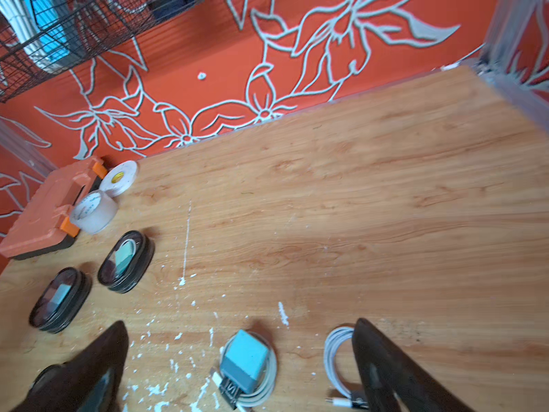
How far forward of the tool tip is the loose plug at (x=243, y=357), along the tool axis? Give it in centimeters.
~9.5 centimetres

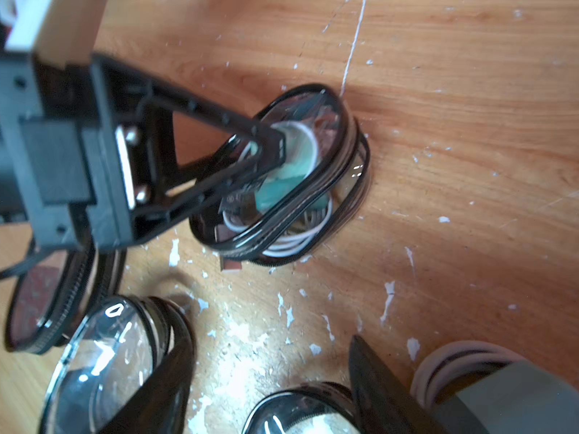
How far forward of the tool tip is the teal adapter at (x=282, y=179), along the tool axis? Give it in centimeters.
~6.3 centimetres

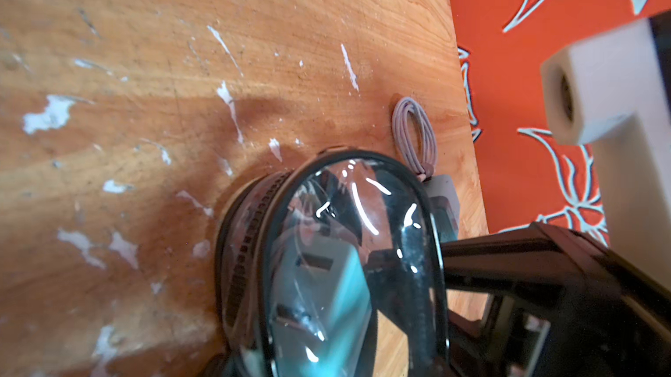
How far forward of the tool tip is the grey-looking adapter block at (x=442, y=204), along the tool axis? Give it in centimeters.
~14.7 centimetres

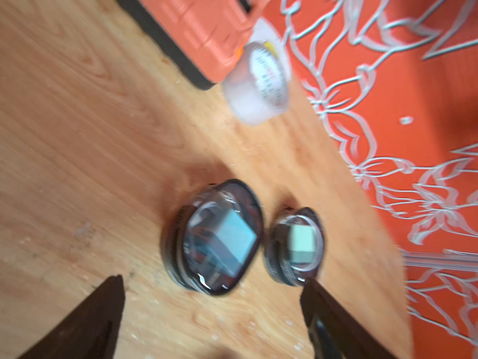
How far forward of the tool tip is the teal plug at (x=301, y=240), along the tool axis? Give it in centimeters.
~13.8 centimetres

